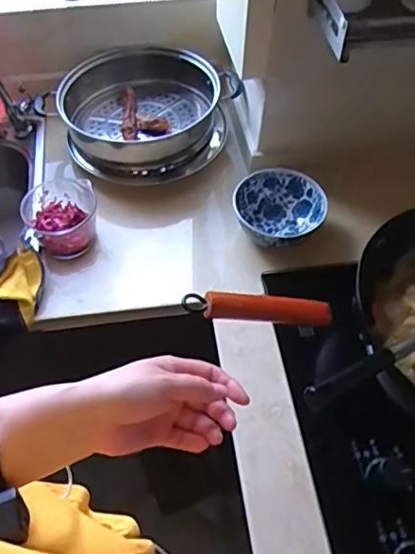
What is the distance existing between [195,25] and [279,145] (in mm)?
314

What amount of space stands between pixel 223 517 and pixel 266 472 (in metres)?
0.701

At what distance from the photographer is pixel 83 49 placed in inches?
40.80

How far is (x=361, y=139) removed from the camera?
963 mm

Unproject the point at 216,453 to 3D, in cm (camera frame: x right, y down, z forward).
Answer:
(2.0, 42.6, 131.3)

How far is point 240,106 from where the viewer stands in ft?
3.096

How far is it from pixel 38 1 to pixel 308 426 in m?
0.904

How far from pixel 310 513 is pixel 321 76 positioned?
0.626m

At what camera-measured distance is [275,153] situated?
3.075 feet

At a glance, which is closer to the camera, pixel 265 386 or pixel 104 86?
pixel 265 386

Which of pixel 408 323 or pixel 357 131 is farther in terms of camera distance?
pixel 357 131

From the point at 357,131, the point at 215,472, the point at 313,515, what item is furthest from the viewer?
the point at 215,472

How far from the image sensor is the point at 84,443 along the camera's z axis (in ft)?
1.356

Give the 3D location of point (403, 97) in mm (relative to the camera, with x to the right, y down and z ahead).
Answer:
(334, -307, 910)

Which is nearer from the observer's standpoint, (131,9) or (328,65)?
(328,65)

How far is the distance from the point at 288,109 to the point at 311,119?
56mm

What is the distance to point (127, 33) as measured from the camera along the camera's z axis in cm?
102.1

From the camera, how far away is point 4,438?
389 mm

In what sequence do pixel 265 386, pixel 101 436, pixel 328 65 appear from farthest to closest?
pixel 328 65, pixel 265 386, pixel 101 436

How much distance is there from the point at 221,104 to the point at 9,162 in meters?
0.463

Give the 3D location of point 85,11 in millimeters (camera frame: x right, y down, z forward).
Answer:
(-235, -510, 986)

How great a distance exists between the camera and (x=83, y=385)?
0.420 m

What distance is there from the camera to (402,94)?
905 mm
